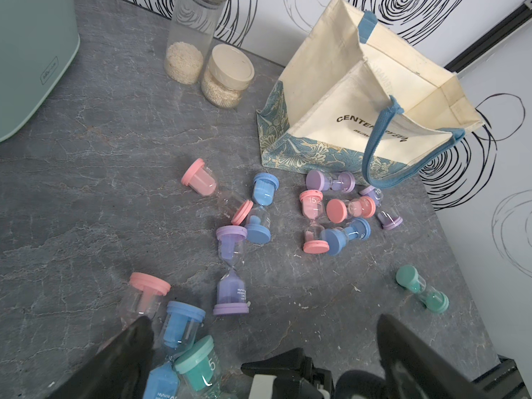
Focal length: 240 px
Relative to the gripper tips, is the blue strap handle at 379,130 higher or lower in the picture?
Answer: In the picture, the blue strap handle at 379,130 appears higher than the gripper tips.
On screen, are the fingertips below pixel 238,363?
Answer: No.
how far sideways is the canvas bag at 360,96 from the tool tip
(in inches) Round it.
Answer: I need to move sideways to line up with the canvas bag at 360,96, and the move is 5 in right.
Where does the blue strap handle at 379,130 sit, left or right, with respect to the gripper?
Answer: Measured against the claw, the blue strap handle at 379,130 lies right.
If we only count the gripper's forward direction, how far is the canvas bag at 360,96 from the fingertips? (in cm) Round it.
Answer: The gripper's remaining advance to be level with the canvas bag at 360,96 is 29 cm.
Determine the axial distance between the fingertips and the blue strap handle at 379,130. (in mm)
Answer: Counting only the direction the gripper points, the blue strap handle at 379,130 is ahead of the jaw tips by 271 mm.
